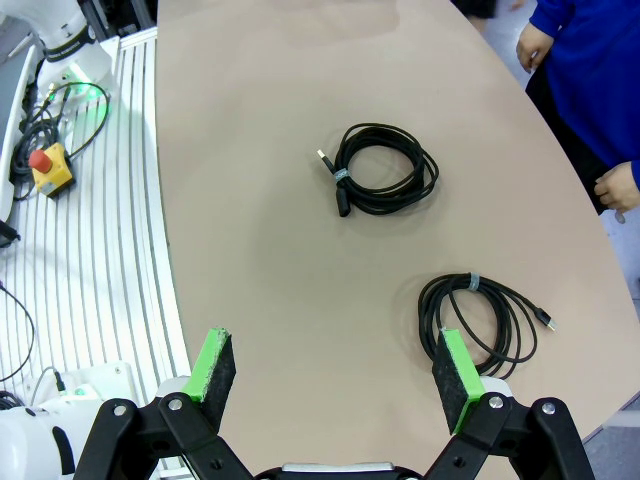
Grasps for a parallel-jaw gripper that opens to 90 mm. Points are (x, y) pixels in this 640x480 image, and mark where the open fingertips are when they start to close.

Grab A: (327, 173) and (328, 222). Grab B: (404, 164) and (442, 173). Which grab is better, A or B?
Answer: B

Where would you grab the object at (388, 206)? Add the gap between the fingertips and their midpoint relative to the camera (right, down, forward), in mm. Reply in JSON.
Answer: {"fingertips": [[399, 173], [441, 187]], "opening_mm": 57, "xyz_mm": [129, -85, 441]}

